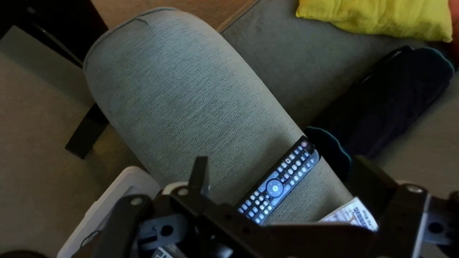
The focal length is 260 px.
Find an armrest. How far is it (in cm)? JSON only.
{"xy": [189, 97], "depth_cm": 42.7}
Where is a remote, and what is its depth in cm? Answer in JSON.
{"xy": [275, 188], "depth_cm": 39.9}
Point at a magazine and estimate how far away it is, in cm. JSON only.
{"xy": [353, 214], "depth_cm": 42.5}
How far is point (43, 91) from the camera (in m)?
1.005
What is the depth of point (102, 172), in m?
1.021
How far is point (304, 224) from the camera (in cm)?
9.7
